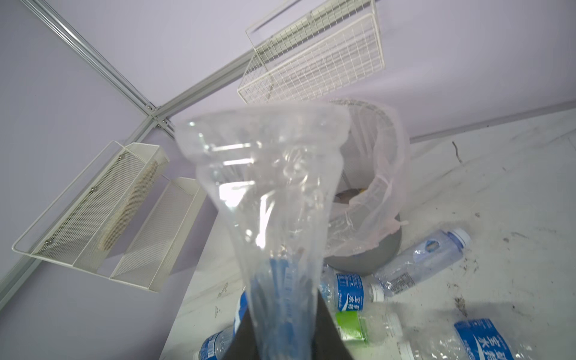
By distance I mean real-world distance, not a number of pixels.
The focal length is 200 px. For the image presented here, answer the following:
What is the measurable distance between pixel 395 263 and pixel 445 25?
0.456 metres

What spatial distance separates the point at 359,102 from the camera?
360 mm

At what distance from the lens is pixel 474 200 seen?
0.430 metres

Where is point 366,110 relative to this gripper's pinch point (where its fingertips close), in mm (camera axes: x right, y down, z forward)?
(143, -154, 257)

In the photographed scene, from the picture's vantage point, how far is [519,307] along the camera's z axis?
1.044 ft

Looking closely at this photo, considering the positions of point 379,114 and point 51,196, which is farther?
point 51,196

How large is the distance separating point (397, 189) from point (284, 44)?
1.321 ft

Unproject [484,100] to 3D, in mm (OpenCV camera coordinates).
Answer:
(489, -168, 495)

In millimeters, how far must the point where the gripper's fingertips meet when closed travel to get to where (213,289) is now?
666

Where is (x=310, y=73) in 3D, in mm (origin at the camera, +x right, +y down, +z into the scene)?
(65, -239, 511)

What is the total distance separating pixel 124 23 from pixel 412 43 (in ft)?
2.333

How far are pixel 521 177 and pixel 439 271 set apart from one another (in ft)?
0.831

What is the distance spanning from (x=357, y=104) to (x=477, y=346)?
1.226 ft

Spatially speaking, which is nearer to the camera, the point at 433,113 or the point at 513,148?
the point at 513,148

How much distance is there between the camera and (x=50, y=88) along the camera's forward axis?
0.531m

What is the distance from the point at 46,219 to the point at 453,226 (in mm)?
933

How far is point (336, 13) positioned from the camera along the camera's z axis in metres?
0.409

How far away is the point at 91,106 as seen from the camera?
0.601 meters

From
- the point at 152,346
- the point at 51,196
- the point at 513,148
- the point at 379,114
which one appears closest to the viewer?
the point at 379,114

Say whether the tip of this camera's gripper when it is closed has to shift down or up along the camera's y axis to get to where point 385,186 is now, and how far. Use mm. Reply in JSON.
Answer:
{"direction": "up", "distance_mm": 37}

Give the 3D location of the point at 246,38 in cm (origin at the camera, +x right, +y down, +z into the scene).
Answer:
(-9.4, -30.7, 49.1)

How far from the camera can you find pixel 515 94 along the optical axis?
18.53 inches

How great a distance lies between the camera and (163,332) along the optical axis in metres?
0.664

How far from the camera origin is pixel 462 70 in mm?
457

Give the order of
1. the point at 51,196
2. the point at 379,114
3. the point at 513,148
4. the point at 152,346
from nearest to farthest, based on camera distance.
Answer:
the point at 379,114, the point at 513,148, the point at 51,196, the point at 152,346

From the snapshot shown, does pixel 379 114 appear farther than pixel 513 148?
No

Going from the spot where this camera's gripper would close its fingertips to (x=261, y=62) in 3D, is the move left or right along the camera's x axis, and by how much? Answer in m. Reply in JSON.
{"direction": "left", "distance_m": 0.058}
